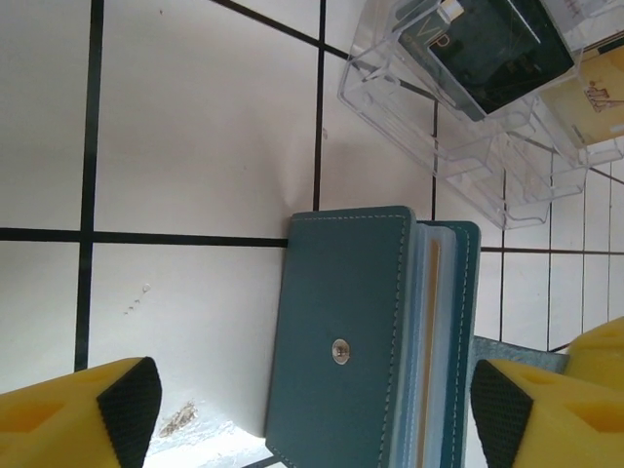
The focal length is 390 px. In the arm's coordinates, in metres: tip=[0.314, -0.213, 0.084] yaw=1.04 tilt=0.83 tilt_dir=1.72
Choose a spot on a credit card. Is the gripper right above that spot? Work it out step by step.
Credit card: pixel (432, 322)
Going straight down, the gripper lands at: (190, 326)
Offset right in the image: about 0.058 m
Offset up in the image: about 0.005 m
Image right, in the arm's axes = (cos(yaw), sin(yaw)) = (cos(1.04), sin(1.04)) = (0.506, 0.862)
Image up, in the arm's axes = (-sin(yaw), cos(yaw)) = (-0.862, 0.506)
Move = offset right * image right + offset up * image up = 0.058 * (0.506, 0.862) + 0.005 * (-0.862, 0.506) = (0.025, 0.053) m
New position = tip + move = (0.314, -0.213) + (0.025, 0.053) = (0.339, -0.160) m
Distance to move = sqrt(0.025^2 + 0.053^2) = 0.059 m
Lined up (within 0.02 m)? 0.059 >= 0.02, so no
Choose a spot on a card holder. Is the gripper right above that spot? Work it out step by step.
Card holder: pixel (350, 341)
Going straight down, the gripper lands at: (190, 326)
Offset right in the image: about 0.039 m
Offset up in the image: about -0.003 m
Image right, in the arm's axes = (cos(yaw), sin(yaw)) = (cos(1.04), sin(1.04)) = (0.506, 0.862)
Image up, in the arm's axes = (-sin(yaw), cos(yaw)) = (-0.862, 0.506)
Move = offset right * image right + offset up * image up = 0.039 * (0.506, 0.862) + (-0.003) * (-0.862, 0.506) = (0.022, 0.032) m
New position = tip + move = (0.314, -0.213) + (0.022, 0.032) = (0.336, -0.181) m
Distance to move = sqrt(0.022^2 + 0.032^2) = 0.039 m
Lined up (within 0.02 m)? 0.039 >= 0.02, so no
